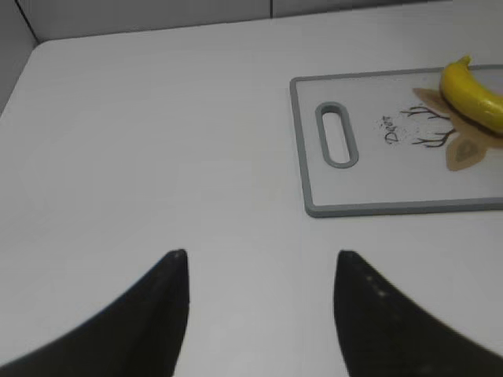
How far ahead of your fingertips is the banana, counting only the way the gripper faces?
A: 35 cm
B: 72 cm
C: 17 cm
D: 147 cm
A

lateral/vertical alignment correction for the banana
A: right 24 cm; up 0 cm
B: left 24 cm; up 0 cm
A

